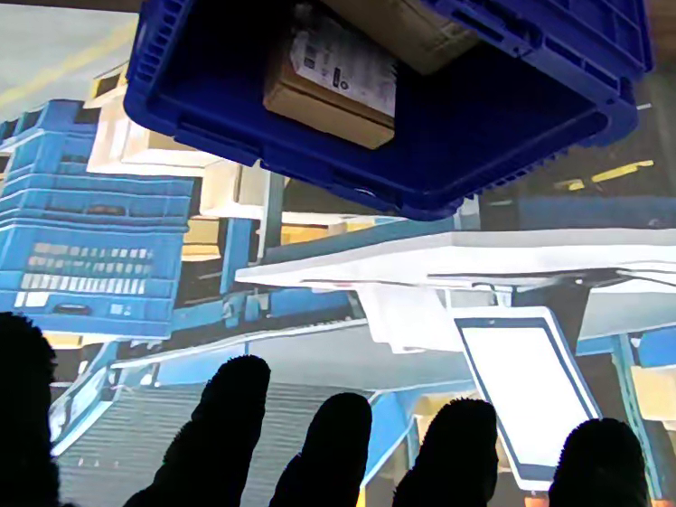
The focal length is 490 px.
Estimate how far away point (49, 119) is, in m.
0.50
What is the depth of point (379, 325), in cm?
39.7
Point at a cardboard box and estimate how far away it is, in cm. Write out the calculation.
Position in the image: (329, 86)
Endpoints: (273, 54), (394, 102)
Span in the image = sqrt((394 - 273)**2 + (102 - 54)**2) = 130 px
Real span ~ 10.0 cm
Distance = focal length * real span / span in the image = 490 * 10.0 / 130 = 37.7 cm
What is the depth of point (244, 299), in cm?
40.1
